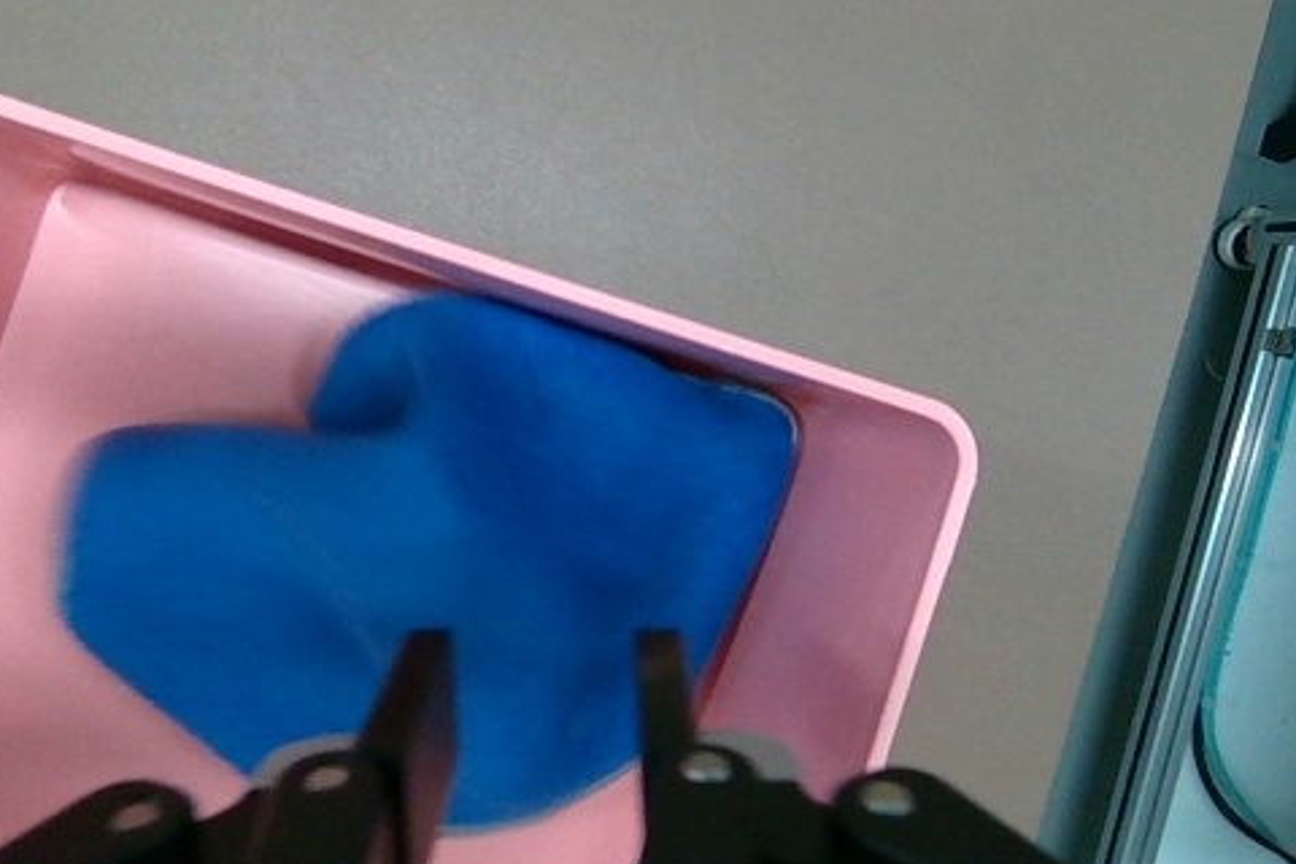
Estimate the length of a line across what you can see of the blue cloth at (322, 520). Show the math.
True span ≈ 17.7 cm
Endpoints: (98, 446), (710, 650)
Span in pixels = √((710 − 98)² + (650 − 446)²) = 645 px
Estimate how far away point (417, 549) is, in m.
0.253
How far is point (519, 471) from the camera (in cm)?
25.7
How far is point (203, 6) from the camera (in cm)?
29.2
